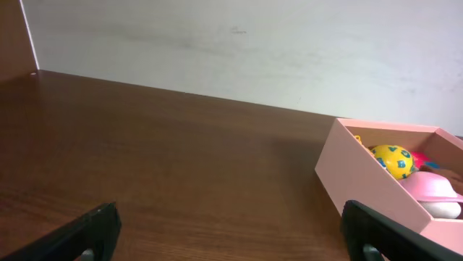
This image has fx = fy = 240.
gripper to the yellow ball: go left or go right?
right

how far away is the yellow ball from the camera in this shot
34.7 centimeters

